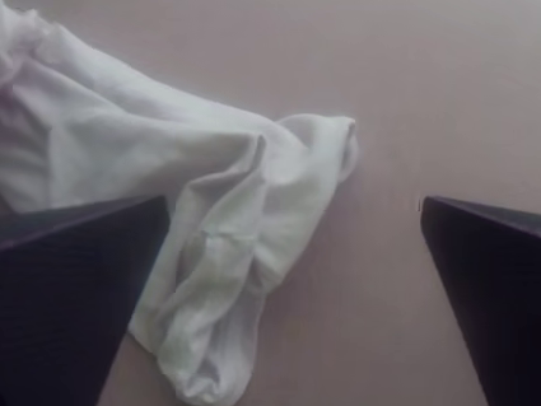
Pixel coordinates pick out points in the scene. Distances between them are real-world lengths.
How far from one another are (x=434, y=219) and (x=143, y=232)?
0.068m

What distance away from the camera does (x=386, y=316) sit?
0.819 ft

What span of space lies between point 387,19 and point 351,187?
0.439 ft

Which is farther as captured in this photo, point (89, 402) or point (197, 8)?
point (197, 8)

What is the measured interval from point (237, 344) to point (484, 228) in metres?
0.212

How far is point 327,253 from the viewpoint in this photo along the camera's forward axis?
268mm

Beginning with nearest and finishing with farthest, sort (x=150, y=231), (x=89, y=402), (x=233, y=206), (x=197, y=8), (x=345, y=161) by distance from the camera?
1. (x=89, y=402)
2. (x=150, y=231)
3. (x=233, y=206)
4. (x=345, y=161)
5. (x=197, y=8)

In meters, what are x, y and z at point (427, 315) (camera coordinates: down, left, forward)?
(0.070, -0.090, 0.244)

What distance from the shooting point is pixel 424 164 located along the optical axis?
10.49 inches

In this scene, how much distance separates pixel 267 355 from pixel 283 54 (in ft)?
0.699

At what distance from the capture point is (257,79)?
0.312 meters

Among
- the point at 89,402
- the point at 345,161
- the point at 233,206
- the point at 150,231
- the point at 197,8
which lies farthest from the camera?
the point at 197,8

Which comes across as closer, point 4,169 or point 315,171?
point 315,171

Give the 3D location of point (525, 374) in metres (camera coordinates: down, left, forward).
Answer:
(0.034, -0.044, 0.066)

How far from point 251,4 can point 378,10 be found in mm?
106

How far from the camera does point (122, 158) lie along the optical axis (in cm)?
24.1

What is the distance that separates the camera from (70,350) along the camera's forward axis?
0.236 ft

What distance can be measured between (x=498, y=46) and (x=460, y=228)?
0.819 feet

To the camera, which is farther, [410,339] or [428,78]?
[428,78]

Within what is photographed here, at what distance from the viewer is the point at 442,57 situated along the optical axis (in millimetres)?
281

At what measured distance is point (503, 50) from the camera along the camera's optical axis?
269 millimetres

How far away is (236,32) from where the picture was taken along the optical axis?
0.329 metres

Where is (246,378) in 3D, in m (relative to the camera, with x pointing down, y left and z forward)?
(0.111, 0.016, 0.259)
